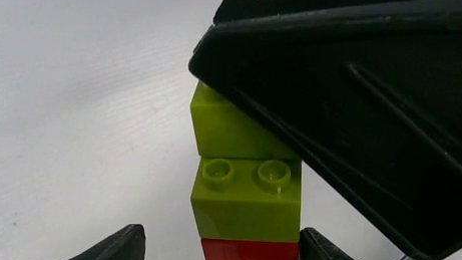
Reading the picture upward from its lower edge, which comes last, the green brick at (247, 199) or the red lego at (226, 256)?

The green brick.

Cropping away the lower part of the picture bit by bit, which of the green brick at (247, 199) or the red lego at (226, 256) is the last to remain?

The green brick.

